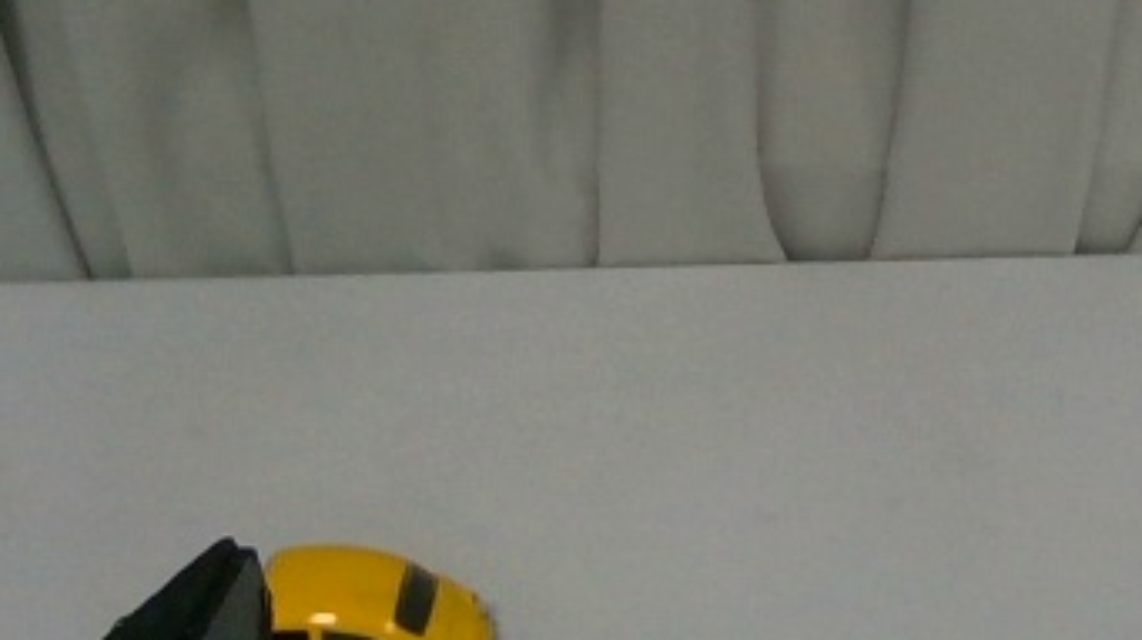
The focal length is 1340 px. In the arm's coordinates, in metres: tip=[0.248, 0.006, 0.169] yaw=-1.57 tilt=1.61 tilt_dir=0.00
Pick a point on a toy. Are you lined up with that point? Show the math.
Toy: at (373, 634)
Where the gripper would land if lowered straight down: below the image
Error right in the image ≈ -0.083 m
Error up in the image ≈ 0.193 m
Image right, in the arm's axes = (cos(yaw), sin(yaw)) = (cos(-1.57), sin(-1.57)) = (0.001, -1.000)
Image up, in the arm's axes = (-sin(yaw), cos(yaw)) = (1.000, 0.001)
Move = error right × image right + error up × image up = -0.083 × (0.001, -1.000) + 0.193 × (1.000, 0.001) = (0.193, 0.083) m
Target = tip + move = (0.248, 0.006) + (0.193, 0.083) = (0.441, 0.089) m
Length of the move = √(0.193² + 0.083²) = 0.210 m
Lined up (within 0.02 m)? 0.210 ≥ 0.02, so no
